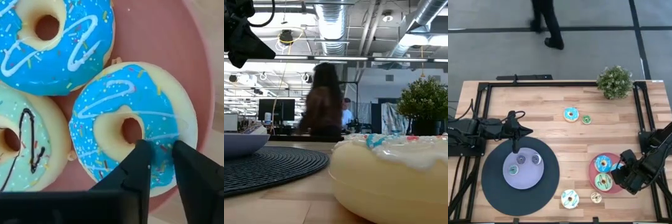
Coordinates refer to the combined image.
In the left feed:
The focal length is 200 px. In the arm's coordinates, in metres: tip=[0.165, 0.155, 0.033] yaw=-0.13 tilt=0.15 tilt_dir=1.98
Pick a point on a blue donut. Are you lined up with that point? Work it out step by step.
Blue donut: pixel (128, 127)
Where the gripper would land: (161, 147)
Gap right in the image ≈ -0.020 m
Gap up in the image ≈ 0.005 m
Image right, in the arm's axes = (cos(yaw), sin(yaw)) = (cos(-0.13), sin(-0.13)) = (0.992, -0.130)
Image up, in the arm's axes = (-sin(yaw), cos(yaw)) = (0.130, 0.992)
Move = gap right × image right + gap up × image up = -0.020 × (0.992, -0.130) + 0.005 × (0.130, 0.992) = (-0.019, 0.008) m
New position = tip + move = (0.165, 0.155) + (-0.019, 0.008) = (0.146, 0.163) m
Distance to move = √((-0.019)² + 0.008²) = 0.021 m
Lined up (within 0.02 m)? 0.021 ≥ 0.02, so no
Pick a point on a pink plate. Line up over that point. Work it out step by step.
Pink plate: pixel (188, 68)
Where the gripper would land: (161, 147)
Gap right in the image ≈ 0.017 m
Gap up in the image ≈ 0.042 m
Image right, in the arm's axes = (cos(yaw), sin(yaw)) = (cos(-0.13), sin(-0.13)) = (0.992, -0.130)
Image up, in the arm's axes = (-sin(yaw), cos(yaw)) = (0.130, 0.992)
Move = gap right × image right + gap up × image up = 0.017 × (0.992, -0.130) + 0.042 × (0.130, 0.992) = (0.022, 0.039) m
New position = tip + move = (0.165, 0.155) + (0.022, 0.039) = (0.187, 0.194) m
Distance to move = √(0.022² + 0.039²) = 0.045 m
Lined up before moving (within 0.02 m)? 0.045 ≥ 0.02, so no
